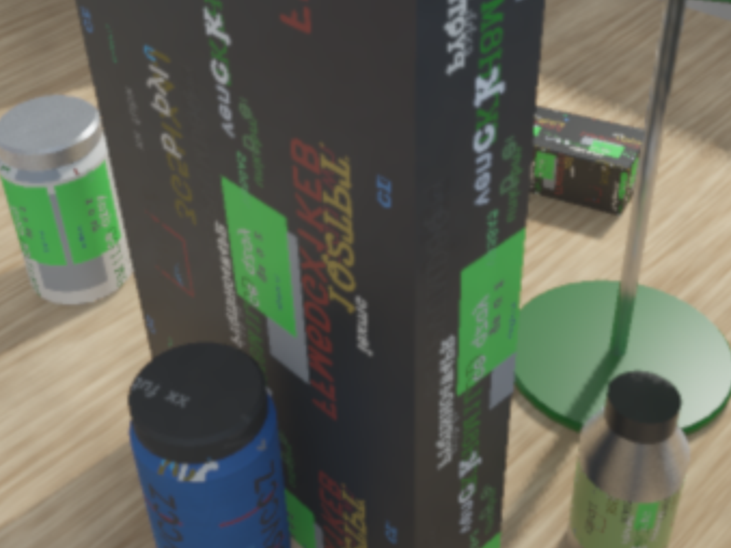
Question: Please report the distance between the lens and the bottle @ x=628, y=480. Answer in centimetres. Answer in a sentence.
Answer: Seen from the camera, the bottle @ x=628, y=480 lies at a depth of 46.7 centimetres.

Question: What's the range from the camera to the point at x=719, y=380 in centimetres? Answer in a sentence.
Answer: Looking through the camera, the point at x=719, y=380 is about 59.8 centimetres away.

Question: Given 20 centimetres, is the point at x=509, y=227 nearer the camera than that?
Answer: nope

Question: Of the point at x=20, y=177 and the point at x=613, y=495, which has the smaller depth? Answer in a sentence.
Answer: For the point at x=20, y=177 versus the point at x=613, y=495, closer to the camera is the point at x=613, y=495.

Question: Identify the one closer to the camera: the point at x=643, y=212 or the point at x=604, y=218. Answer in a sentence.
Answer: Comparing how far the point at x=643, y=212 and the point at x=604, y=218 are from the camera, the nearer is the point at x=643, y=212.

